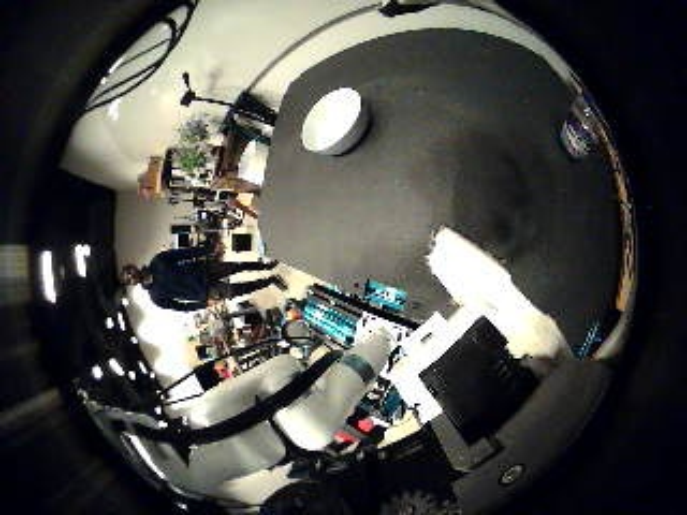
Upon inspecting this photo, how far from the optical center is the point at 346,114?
0.361 meters

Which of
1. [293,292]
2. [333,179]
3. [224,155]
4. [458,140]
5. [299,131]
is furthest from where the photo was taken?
[293,292]

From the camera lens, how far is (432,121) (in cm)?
25.1

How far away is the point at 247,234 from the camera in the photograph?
2648 mm

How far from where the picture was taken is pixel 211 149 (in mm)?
1016

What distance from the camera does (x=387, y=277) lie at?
13.40 inches

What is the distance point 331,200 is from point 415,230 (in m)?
0.231

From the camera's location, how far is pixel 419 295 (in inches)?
11.76

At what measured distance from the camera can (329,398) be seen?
0.833ft

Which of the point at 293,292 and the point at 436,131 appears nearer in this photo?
the point at 436,131

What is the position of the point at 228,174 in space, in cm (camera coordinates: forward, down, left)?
(103.0, -60.7, 85.5)

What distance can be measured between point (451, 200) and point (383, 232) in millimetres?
152

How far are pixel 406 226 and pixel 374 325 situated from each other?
33.8 centimetres

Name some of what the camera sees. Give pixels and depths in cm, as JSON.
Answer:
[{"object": "white bowl", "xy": [333, 121], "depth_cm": 38.9}]

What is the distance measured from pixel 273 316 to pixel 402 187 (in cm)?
265.1

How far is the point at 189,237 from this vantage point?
372.8cm

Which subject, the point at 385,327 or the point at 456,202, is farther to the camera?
the point at 385,327

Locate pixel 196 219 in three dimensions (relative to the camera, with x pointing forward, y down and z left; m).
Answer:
(3.546, -0.934, 3.962)
